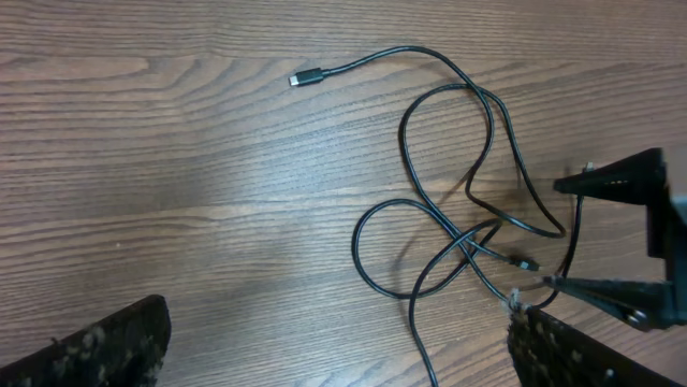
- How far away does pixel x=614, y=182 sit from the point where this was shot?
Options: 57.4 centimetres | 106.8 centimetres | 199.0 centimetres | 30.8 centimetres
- 30.8 centimetres
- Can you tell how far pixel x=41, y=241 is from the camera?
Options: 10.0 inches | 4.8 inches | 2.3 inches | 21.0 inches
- 10.0 inches
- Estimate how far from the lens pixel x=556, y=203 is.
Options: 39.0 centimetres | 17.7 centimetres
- 39.0 centimetres
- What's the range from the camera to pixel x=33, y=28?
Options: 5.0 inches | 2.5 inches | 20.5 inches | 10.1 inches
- 10.1 inches
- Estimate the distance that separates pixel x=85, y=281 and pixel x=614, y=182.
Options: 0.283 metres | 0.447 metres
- 0.447 metres
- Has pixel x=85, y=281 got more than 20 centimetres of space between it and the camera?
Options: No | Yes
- Yes
